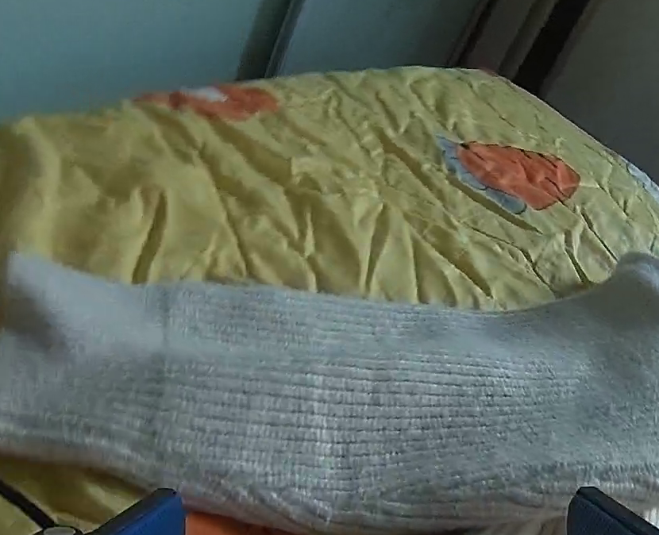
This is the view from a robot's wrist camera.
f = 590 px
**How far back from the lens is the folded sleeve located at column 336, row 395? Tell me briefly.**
In camera coordinates, the folded sleeve located at column 336, row 395 has a depth of 19.1cm.

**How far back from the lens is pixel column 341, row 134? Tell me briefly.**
In camera coordinates, pixel column 341, row 134 has a depth of 38.3cm.

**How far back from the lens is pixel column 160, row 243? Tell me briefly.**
In camera coordinates, pixel column 160, row 243 has a depth of 24.0cm.

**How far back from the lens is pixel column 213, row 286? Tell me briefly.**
In camera coordinates, pixel column 213, row 286 has a depth of 22.5cm.

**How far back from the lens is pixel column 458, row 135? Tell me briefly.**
In camera coordinates, pixel column 458, row 135 has a depth of 48.4cm.

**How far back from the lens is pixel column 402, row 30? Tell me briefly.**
In camera coordinates, pixel column 402, row 30 has a depth of 122.8cm.

